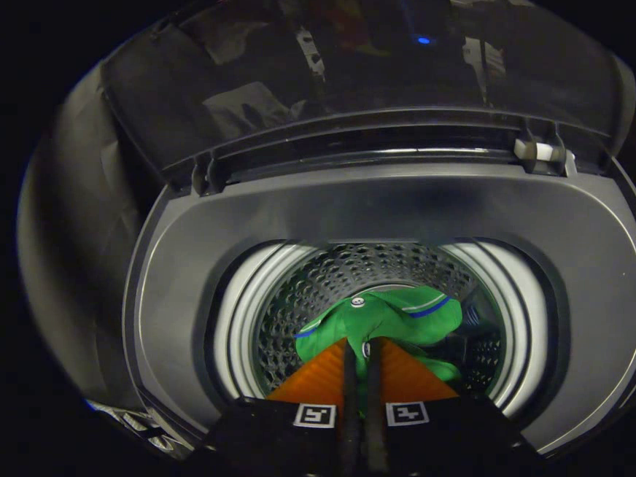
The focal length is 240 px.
What's the depth to point (x=225, y=174), in centimetres? Answer: About 19.1 cm.
Distance of point (x=299, y=155) from camera < 10 cm? (yes/no) Answer: No.
Relative to the camera, is point (x=385, y=144) farther off than point (x=273, y=163)? (yes/no) Answer: No.
Depth to point (x=475, y=156), please. Report lengths in centimetres. Answer: Estimated at 12.7 cm.
Depth estimate for point (x=179, y=146), please. Report lengths in centimetres. Answer: 17.2 cm or so.
What's the z-distance of point (x=419, y=152) from the camera, in centimetres? Answer: 14.2 cm, roughly.
